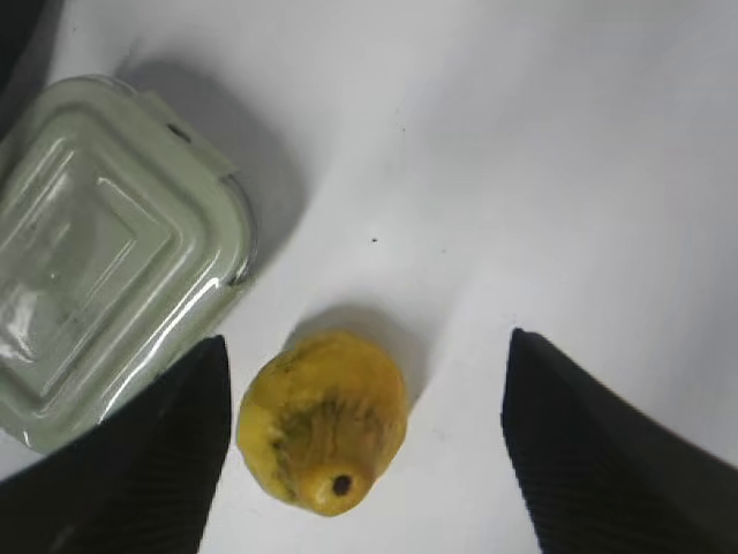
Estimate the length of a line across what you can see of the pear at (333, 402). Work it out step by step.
Actual span ≈ 7.5 cm
Edges: (272, 496), (375, 341)
Span in pixels = √((375 - 272)² + (496 - 341)²) = 186 px
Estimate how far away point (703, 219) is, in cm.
23.9
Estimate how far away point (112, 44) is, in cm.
27.2
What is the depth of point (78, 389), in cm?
22.4
